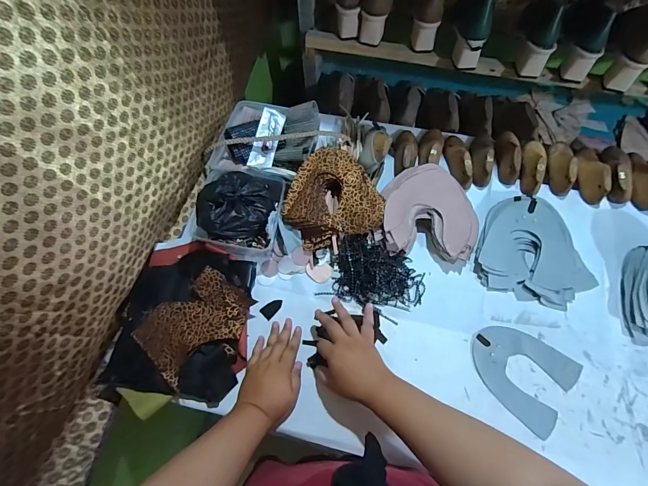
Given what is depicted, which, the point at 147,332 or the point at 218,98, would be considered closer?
the point at 147,332

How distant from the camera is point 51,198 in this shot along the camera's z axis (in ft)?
1.316

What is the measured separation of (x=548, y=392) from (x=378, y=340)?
0.293 metres

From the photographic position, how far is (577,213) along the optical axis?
28.02 inches

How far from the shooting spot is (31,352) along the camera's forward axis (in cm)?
43.8

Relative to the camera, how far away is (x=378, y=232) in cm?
65.8

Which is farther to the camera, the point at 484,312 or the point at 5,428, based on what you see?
the point at 484,312

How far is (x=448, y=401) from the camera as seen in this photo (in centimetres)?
56.9

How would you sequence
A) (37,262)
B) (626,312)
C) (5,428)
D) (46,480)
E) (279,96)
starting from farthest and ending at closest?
(279,96) > (626,312) > (46,480) > (5,428) > (37,262)

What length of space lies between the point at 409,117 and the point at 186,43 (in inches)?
21.99

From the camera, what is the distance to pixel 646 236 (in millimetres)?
676

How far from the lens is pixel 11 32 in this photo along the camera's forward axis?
32.4 centimetres

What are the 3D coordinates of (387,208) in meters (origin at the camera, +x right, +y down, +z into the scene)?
(0.123, -0.067, 0.661)

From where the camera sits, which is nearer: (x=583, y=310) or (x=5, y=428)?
(x=5, y=428)

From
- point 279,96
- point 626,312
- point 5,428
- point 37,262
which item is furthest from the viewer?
point 279,96

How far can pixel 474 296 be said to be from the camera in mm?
644

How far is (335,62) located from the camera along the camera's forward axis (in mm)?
1161

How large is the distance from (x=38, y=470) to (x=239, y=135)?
0.682 meters

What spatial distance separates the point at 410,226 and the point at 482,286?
17.9 cm

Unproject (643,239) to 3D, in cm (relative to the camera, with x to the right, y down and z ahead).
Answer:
(63.4, -0.8, 67.4)

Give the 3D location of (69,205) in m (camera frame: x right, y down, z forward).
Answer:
(-0.320, -0.047, 0.427)

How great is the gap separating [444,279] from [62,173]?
62.2 cm

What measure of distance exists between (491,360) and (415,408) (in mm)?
243
